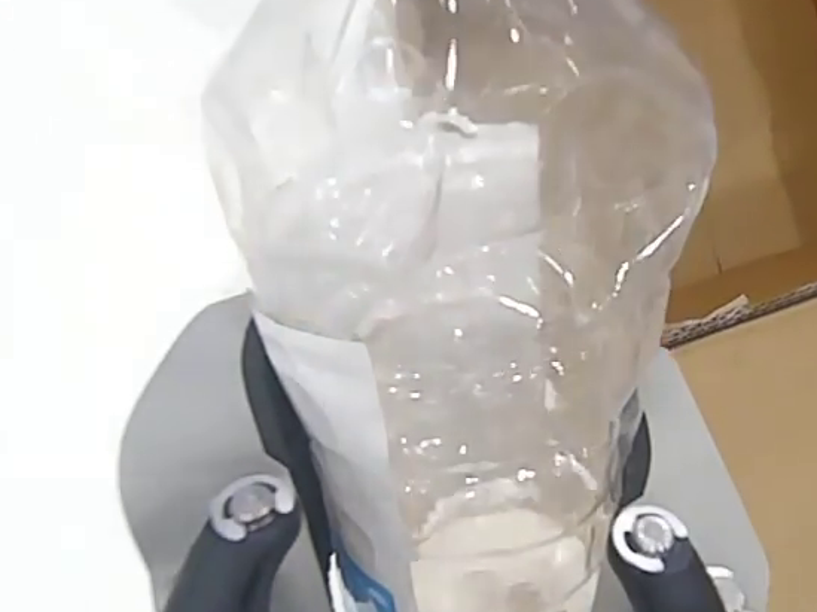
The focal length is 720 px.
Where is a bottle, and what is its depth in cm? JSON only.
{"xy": [460, 148], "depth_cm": 7.9}
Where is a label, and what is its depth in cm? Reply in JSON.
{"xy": [328, 377], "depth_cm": 9.5}
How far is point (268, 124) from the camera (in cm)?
8.2
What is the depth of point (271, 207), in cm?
8.5
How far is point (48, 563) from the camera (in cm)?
42.7
